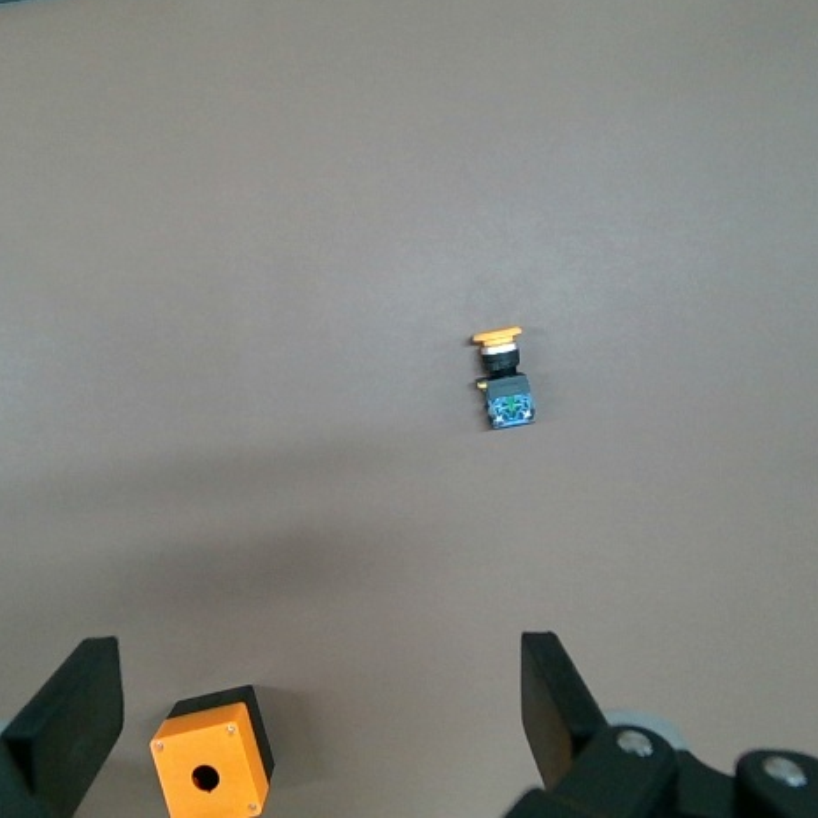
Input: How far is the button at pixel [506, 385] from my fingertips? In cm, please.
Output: 39.6 centimetres
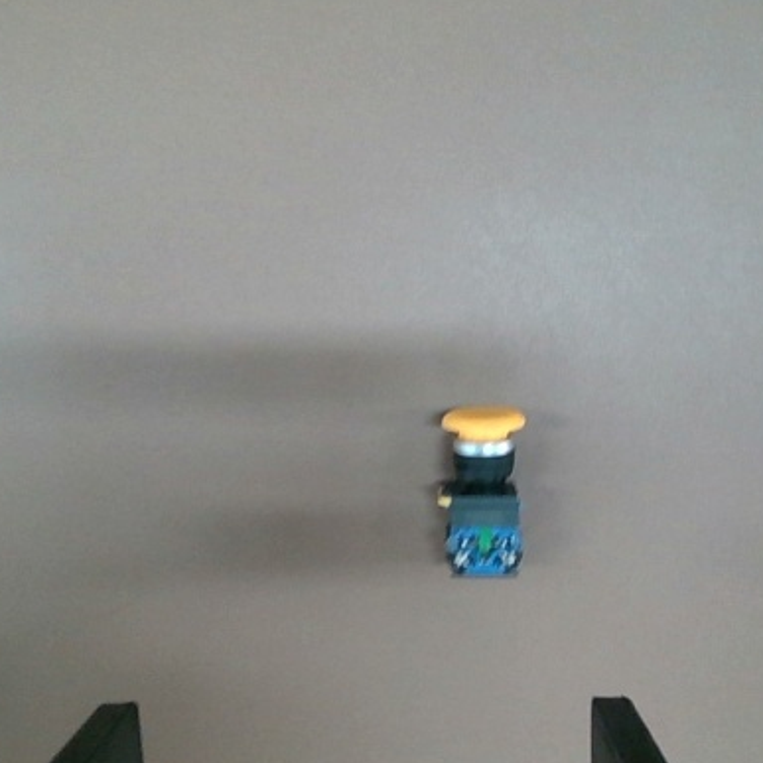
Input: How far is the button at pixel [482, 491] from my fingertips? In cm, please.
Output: 20.9 centimetres
